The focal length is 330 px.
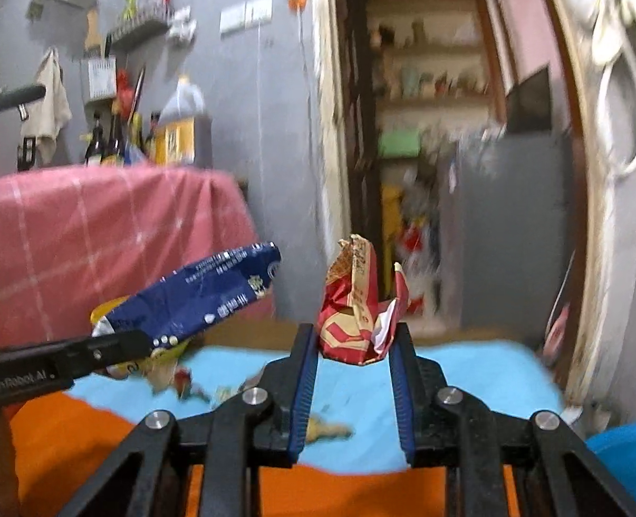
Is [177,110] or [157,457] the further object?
[177,110]

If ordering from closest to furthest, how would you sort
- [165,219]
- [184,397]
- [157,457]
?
[157,457] < [184,397] < [165,219]

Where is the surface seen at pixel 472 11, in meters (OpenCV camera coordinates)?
(0.998, -1.684, 1.531)

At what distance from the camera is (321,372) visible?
30.5 cm

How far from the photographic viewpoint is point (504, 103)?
1541 mm

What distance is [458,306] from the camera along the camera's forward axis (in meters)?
1.144

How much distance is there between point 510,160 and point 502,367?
0.975 m

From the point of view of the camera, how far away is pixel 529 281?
39.36 inches

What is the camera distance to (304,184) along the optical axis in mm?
795

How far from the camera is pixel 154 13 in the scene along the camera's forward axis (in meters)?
0.714

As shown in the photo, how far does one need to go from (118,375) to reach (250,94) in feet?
2.645

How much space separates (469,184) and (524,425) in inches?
42.51

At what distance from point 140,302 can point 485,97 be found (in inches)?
84.85

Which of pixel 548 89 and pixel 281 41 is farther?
pixel 548 89

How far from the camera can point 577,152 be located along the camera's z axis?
0.649 m

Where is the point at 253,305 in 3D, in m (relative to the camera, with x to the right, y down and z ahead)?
(-0.153, 0.110, 0.749)

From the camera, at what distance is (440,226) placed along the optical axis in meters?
1.481

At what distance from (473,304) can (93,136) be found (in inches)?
54.96

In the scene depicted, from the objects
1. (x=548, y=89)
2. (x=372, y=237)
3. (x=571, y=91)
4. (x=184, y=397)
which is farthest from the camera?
(x=372, y=237)

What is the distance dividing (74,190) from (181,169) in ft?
0.856

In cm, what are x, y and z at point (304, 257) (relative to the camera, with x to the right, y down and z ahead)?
(-3.6, -0.2, 83.1)

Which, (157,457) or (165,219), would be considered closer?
(157,457)

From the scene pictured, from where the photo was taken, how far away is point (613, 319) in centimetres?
59.9
